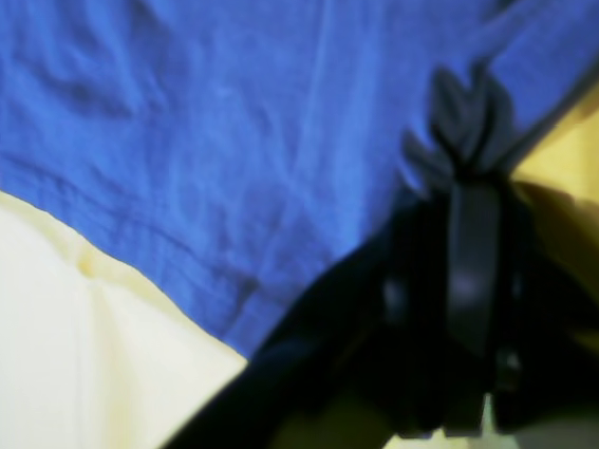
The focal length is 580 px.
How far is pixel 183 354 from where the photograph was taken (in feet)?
0.58

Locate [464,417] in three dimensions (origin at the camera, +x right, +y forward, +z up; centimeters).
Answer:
(2.7, 9.2, -3.3)

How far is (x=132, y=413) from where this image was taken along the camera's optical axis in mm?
210

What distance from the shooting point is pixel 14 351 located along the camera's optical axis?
269 millimetres

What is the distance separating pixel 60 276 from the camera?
219 millimetres

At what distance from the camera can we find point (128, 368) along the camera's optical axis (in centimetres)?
20.3

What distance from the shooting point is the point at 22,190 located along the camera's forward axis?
0.726 ft

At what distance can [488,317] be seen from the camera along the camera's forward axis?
0.09 metres

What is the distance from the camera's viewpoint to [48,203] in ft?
0.69
